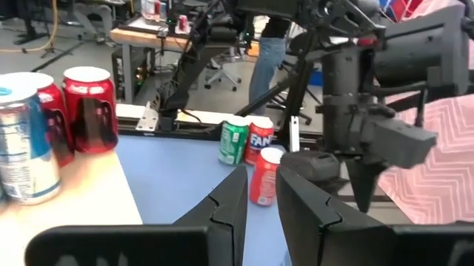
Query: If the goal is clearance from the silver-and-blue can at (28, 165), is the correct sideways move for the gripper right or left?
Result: Right.
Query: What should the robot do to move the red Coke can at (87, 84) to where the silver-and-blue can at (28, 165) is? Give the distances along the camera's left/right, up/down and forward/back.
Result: Left 0.9 inches, down 3.8 inches, back 2.4 inches.
